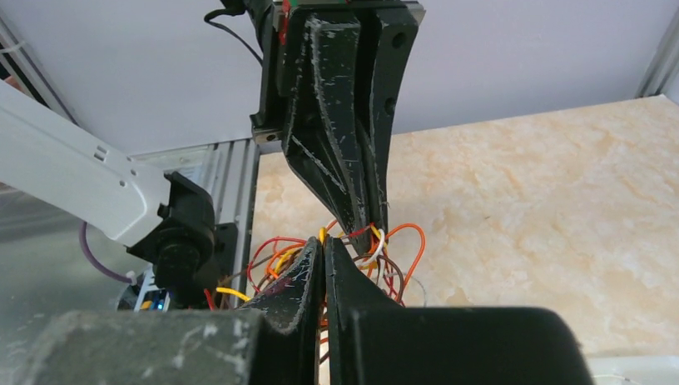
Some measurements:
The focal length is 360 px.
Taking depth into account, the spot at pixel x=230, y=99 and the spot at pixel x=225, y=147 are 8.9 cm apart.
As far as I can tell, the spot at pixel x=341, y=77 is 16.9 cm from the camera.
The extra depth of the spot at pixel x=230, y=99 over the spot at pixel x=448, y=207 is 12.1 cm.
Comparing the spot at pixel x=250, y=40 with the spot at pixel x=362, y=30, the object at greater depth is the spot at pixel x=250, y=40.
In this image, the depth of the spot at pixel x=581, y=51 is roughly 60.7 cm.
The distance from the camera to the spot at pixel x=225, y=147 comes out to 65.3 cm.
